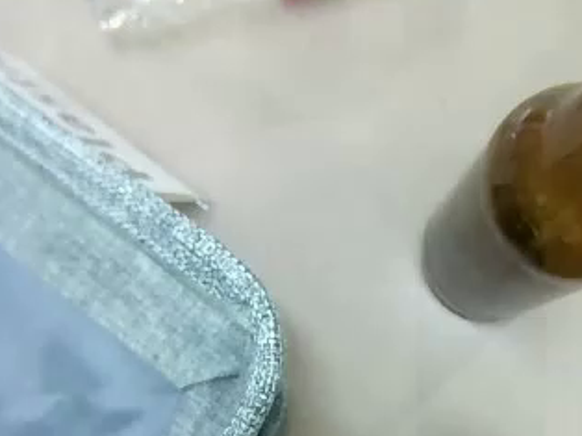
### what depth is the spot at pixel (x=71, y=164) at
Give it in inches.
7.4 in

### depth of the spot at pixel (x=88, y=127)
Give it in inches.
10.3 in

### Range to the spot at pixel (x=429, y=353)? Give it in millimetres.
260 mm

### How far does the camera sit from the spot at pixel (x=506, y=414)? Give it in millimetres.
253 mm

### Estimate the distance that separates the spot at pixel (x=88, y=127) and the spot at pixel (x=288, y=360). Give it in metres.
0.122 m

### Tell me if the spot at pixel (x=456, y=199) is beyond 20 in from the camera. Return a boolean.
False

